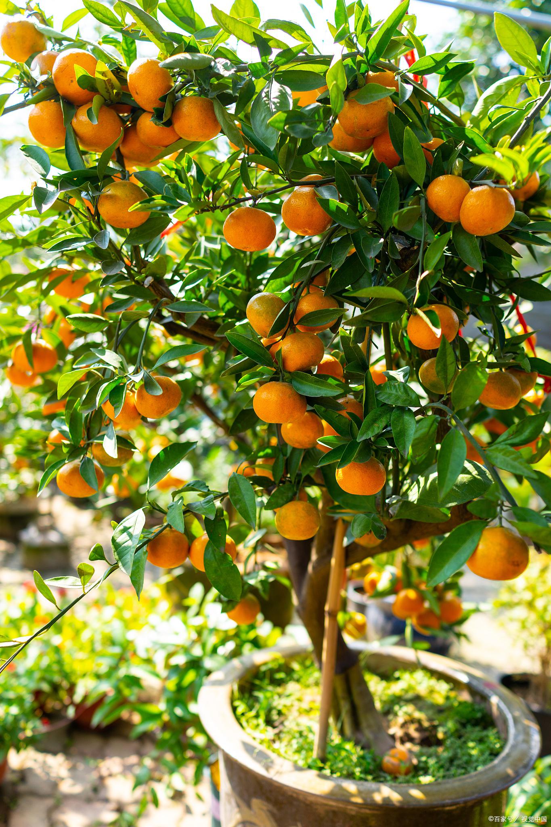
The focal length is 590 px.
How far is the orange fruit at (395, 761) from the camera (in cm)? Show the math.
Opposite edges: (381, 763), (413, 763)
Physical span ≈ 4.5 cm
Span in pixels = 413 - 381 = 32 px
Distance = focal length * physical span / span in pixels = 590 * 4.5 / 32 = 83.0 cm
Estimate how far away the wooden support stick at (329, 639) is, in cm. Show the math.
Opposite edges: (341, 520), (317, 758)
Physical span ≈ 31.4 cm
Span in pixels = sqrt((341 - 317)^2 + (758 - 520)^2) = 239 px
Distance = focal length * physical span / span in pixels = 590 * 31.4 / 239 = 77.5 cm
